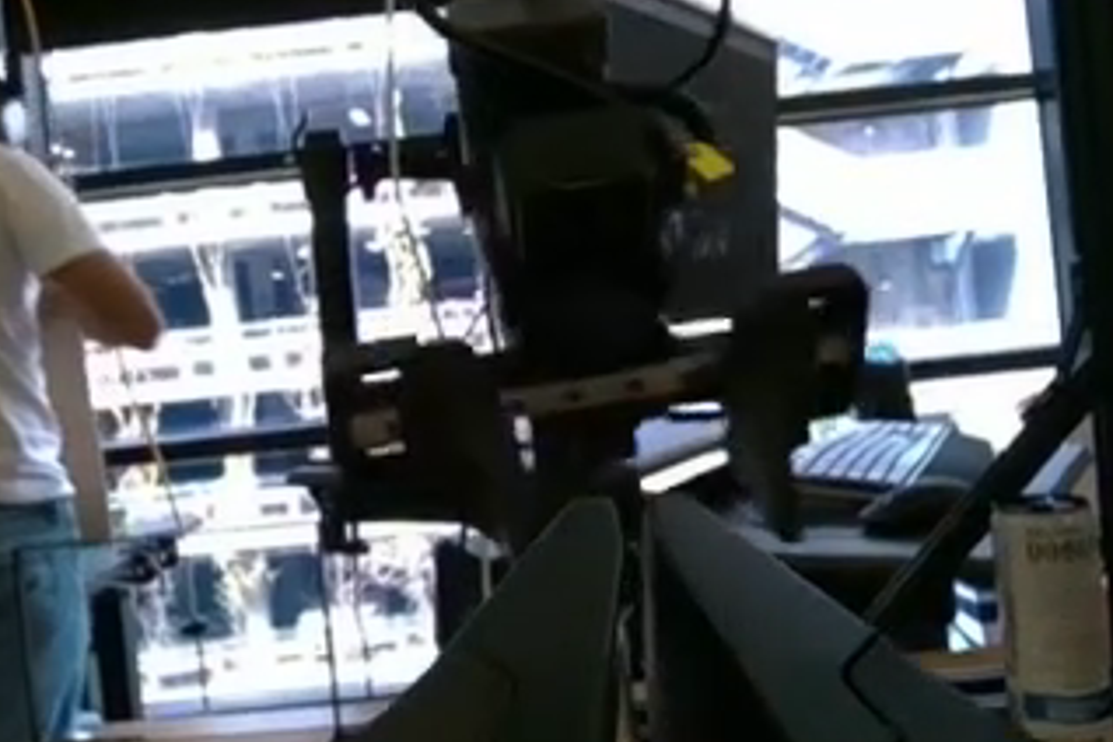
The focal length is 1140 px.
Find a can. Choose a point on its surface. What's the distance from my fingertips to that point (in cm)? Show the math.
Where the fingertips would meet: at (615, 542), depth ~ 11.0 cm
Can: at (1041, 526), depth ~ 64.5 cm
Forward = object depth - fingertip depth = 64.5 - 11.0 = 53.5 cm
Right of the fingertips ~ 29.3 cm
Down from the fingertips ~ 8.5 cm
Straight-line distance = sqrt(forward**2 + right**2 + down**2) = sqrt(53.5**2 + 29.3**2 + 8.5**2) = 61.6 cm
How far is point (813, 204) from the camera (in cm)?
348.7
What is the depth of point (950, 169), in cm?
348.1
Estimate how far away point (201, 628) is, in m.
3.257
